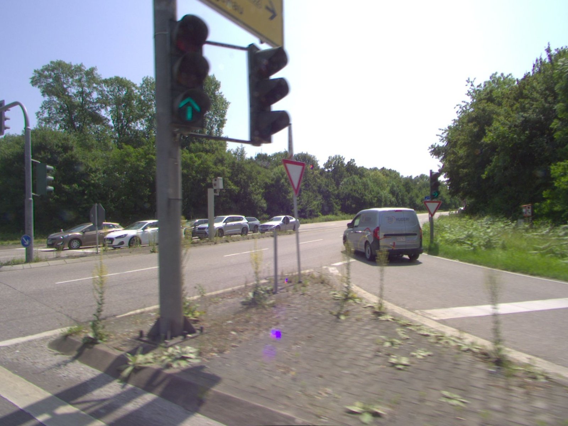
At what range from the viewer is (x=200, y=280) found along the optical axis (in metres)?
8.55

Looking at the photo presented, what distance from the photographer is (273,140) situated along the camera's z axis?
176 inches

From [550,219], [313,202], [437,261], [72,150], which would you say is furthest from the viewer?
[313,202]

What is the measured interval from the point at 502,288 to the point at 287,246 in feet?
34.9

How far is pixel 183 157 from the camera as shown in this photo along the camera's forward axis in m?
4.07

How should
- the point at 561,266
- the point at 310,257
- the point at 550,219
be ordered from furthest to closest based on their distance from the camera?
the point at 550,219, the point at 310,257, the point at 561,266

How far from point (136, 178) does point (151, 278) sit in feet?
109

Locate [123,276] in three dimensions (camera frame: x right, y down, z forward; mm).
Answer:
(-4315, 1635, 9490)

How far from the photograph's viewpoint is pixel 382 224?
11.3 meters

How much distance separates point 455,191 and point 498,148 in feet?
26.3

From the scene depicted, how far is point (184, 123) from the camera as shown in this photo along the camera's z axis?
3.89 m

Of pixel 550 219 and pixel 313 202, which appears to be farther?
pixel 313 202

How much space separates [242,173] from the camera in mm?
49332

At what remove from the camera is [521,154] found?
70.4ft

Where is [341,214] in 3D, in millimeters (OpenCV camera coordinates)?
(12709, 252, 76258)

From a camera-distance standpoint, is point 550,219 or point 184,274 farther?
point 550,219

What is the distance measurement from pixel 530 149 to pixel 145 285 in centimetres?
2269

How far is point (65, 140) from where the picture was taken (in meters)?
39.5

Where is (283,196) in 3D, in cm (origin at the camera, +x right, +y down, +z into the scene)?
(-8, -281, 6104)

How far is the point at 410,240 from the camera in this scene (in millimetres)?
11271

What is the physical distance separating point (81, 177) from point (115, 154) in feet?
13.8

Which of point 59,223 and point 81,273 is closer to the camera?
point 81,273

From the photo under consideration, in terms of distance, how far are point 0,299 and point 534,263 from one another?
12887mm
